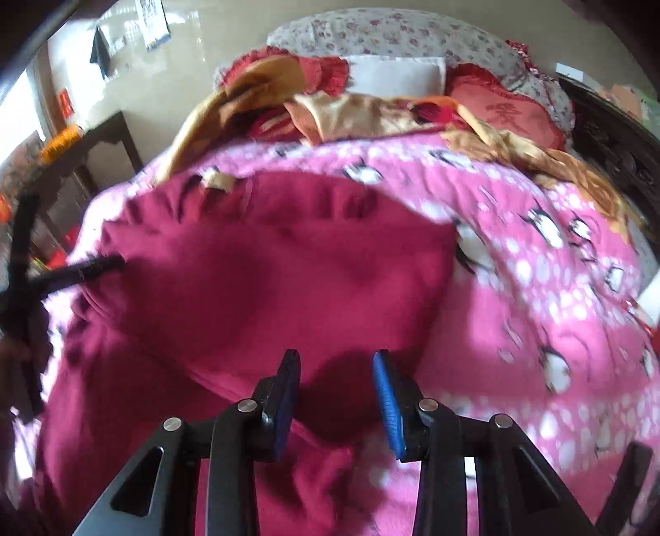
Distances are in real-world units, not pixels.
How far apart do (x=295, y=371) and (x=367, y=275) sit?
0.074 meters

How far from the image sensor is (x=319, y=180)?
0.633 feet

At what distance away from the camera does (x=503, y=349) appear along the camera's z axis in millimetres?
139

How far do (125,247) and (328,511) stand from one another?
311 mm

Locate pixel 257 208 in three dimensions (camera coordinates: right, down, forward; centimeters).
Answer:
(-6.5, -7.5, 20.7)

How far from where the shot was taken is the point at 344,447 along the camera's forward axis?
0.123 m

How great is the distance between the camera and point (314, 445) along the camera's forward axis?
123 millimetres

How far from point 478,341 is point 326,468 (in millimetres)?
120

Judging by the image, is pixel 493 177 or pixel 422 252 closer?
pixel 422 252

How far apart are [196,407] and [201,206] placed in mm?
179

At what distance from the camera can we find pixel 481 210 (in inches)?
7.51

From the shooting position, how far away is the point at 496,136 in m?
0.249

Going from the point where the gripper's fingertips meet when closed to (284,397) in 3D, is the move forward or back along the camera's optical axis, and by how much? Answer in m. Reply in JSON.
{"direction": "back", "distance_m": 0.045}

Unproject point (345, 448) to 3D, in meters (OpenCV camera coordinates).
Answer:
(0.007, 0.086, 0.122)

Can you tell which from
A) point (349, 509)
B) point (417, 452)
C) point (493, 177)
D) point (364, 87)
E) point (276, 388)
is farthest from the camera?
point (364, 87)

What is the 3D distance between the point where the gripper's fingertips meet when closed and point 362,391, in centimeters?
2.3

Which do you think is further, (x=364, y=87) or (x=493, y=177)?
(x=364, y=87)

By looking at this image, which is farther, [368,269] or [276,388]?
[368,269]

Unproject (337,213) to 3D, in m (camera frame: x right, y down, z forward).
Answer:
(0.003, -0.058, 0.178)

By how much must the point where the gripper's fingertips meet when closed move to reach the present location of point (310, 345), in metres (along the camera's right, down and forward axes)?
(-0.014, -0.006, 0.016)

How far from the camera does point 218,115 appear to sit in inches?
9.98

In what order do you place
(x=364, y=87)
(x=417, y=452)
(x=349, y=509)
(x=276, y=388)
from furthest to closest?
1. (x=364, y=87)
2. (x=349, y=509)
3. (x=276, y=388)
4. (x=417, y=452)

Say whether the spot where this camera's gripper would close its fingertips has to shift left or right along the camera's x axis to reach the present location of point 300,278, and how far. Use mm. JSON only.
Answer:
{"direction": "left", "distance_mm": 22}

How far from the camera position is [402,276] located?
0.478 feet

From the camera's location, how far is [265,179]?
211 millimetres

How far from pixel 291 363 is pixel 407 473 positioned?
0.099 meters

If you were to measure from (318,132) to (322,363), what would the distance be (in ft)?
0.862
